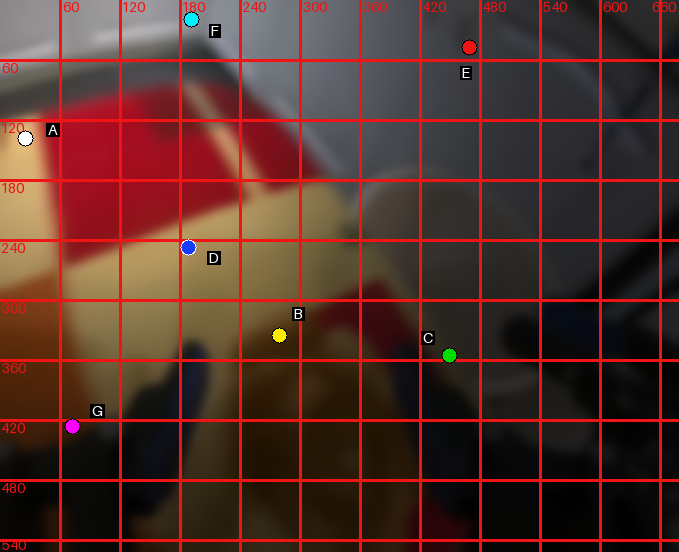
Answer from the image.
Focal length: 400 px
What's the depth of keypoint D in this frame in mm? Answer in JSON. {"value_mm": 212}
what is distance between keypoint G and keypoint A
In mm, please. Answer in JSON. {"value_mm": 209}
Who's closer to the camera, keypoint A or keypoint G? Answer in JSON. {"value": "keypoint G"}
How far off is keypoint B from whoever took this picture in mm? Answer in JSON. {"value_mm": 203}
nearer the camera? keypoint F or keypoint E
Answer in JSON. {"value": "keypoint E"}
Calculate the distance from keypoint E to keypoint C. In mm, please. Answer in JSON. {"value_mm": 516}
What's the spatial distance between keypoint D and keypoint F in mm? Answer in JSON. {"value_mm": 1286}
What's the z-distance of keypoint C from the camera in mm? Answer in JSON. {"value_mm": 237}
